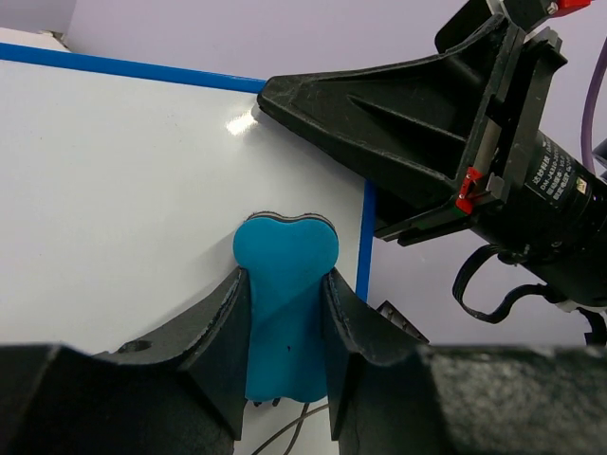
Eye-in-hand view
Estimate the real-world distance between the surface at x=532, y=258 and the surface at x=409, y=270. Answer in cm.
40.3 centimeters

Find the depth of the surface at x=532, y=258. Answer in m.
0.187 meters

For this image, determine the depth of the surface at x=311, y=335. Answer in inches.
3.2 inches

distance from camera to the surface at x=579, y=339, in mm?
525 millimeters

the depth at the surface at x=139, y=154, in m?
0.143 meters

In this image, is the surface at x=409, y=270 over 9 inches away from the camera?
yes

